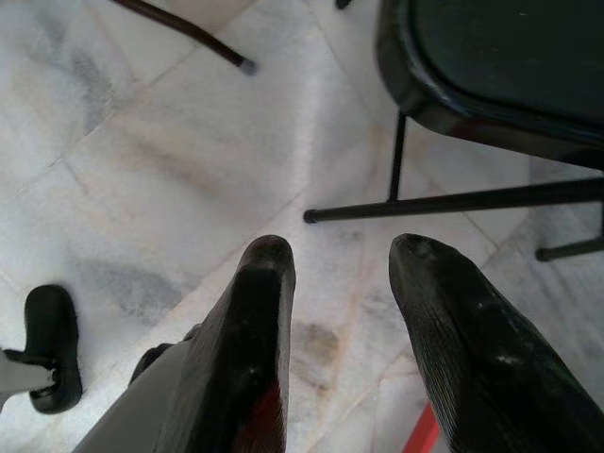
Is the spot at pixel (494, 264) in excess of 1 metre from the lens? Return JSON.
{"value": false}
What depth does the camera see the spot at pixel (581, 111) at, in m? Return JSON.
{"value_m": 0.248}
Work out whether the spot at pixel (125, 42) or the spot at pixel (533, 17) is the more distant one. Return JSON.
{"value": "spot at pixel (125, 42)"}
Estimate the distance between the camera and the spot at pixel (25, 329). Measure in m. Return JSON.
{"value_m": 0.588}
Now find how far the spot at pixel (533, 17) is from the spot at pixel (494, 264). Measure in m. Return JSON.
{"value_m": 0.526}
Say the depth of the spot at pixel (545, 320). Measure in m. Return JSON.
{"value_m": 0.692}
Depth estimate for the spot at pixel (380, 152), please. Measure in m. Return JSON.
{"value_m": 0.691}
